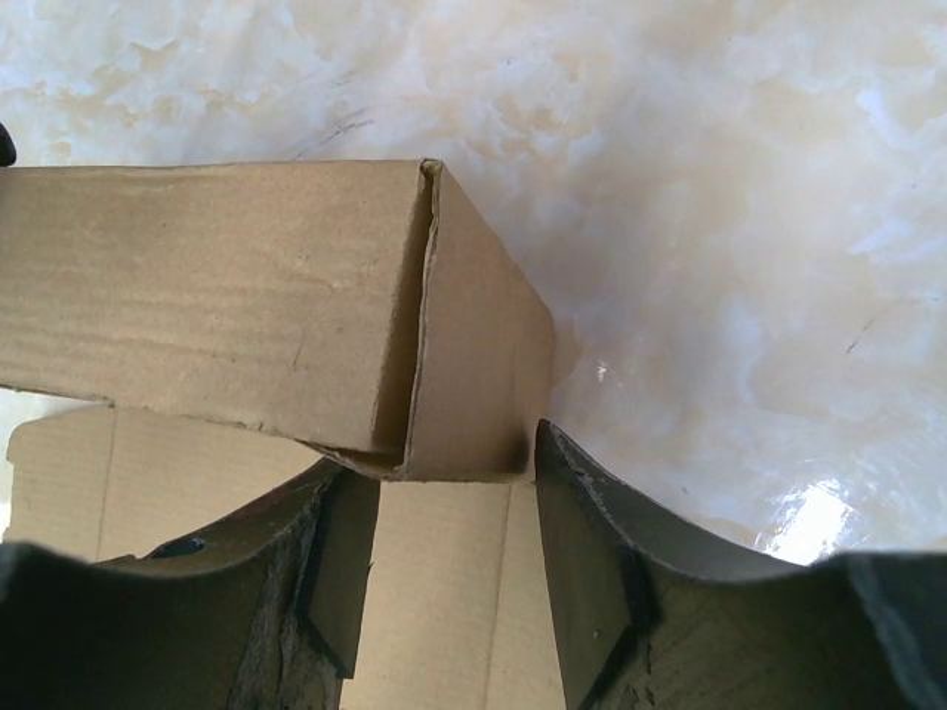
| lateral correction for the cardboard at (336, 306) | Left. |
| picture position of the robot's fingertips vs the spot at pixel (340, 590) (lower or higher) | Higher. |
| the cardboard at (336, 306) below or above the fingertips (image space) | Above. |
